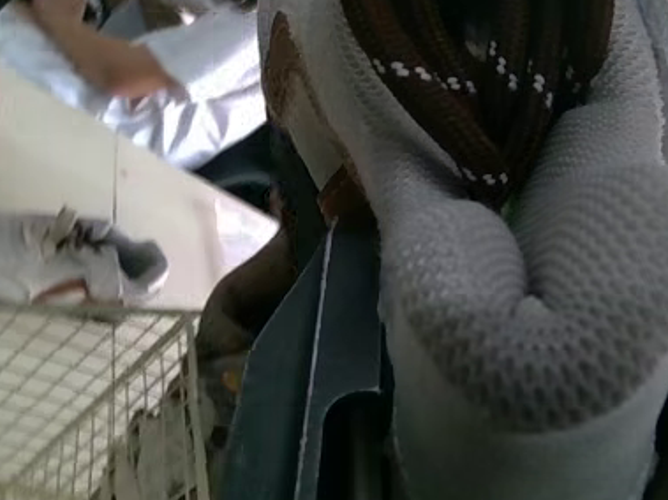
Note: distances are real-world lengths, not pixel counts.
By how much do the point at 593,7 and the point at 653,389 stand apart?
0.120ft

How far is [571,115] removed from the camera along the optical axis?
65mm

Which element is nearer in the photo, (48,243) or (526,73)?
(526,73)

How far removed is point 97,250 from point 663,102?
19.56 inches

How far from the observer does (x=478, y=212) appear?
61 millimetres

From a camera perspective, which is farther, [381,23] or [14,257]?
[14,257]

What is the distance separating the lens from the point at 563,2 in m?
0.065

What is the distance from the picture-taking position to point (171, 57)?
97.4 cm

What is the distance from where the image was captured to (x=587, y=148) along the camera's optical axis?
62 millimetres

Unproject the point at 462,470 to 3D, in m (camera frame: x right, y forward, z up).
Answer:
(0.011, 0.061, -0.020)

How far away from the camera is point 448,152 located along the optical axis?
0.210 ft

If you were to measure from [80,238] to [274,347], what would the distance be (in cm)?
48.4

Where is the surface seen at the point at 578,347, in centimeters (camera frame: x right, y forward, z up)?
(2.0, 5.4, -0.8)

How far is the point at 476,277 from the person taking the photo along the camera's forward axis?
0.058 m

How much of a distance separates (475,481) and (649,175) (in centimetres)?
3.1

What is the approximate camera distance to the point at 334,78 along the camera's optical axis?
6.9 centimetres

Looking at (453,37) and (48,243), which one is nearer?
(453,37)

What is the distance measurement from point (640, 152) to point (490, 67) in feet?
0.054

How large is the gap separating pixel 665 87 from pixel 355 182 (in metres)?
0.036

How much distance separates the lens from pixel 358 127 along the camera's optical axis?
0.068 meters

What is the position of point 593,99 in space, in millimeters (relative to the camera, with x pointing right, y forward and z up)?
(25, 65, 15)
